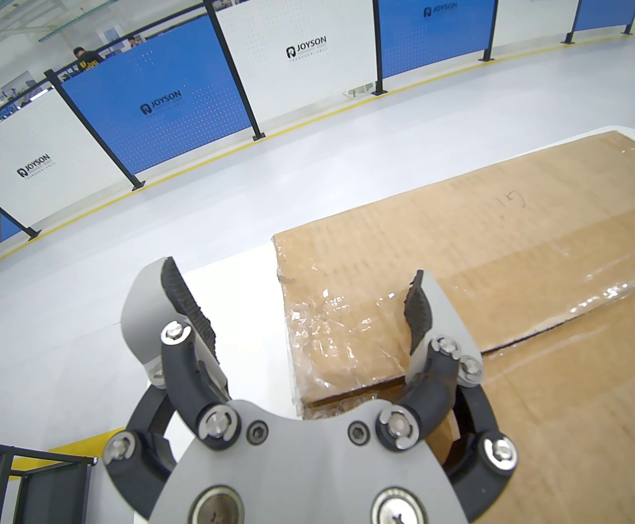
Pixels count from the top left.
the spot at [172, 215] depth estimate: 1.9 metres.
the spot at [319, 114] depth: 2.6 metres.
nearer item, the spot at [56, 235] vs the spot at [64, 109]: The spot at [64, 109].
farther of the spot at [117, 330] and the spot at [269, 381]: The spot at [117, 330].
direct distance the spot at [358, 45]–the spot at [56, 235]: 3.6 metres.
